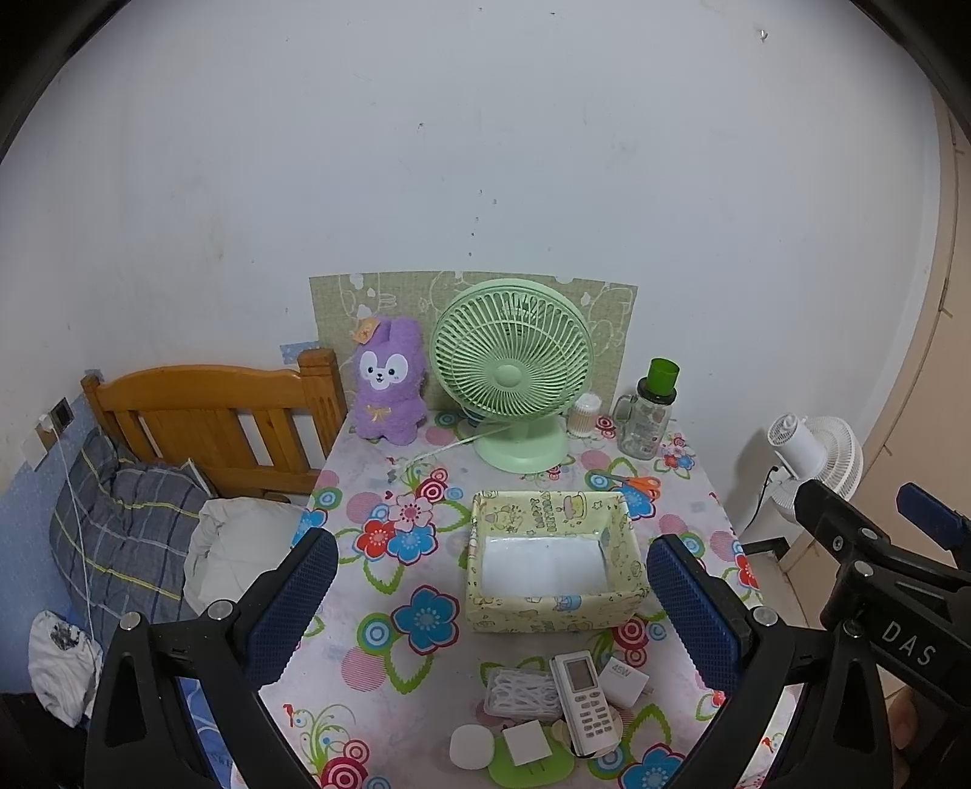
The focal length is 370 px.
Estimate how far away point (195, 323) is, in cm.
61.0
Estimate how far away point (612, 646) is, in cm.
38.6
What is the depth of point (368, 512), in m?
0.55
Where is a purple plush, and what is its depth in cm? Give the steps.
Location: (389, 363)
Opposite edges: (389, 318), (389, 440)
Size in pixels = 440 - 318 = 122 px
Real size ≈ 22.1 cm
Depth = focal length × real size / size in pixels = 370 × 22.1 / 122 = 67.0 cm
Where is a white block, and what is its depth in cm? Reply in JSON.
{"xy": [527, 743], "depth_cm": 27.1}
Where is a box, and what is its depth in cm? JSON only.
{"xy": [554, 562], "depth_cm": 48.0}
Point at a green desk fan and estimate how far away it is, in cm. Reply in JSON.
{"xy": [510, 354], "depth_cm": 44.7}
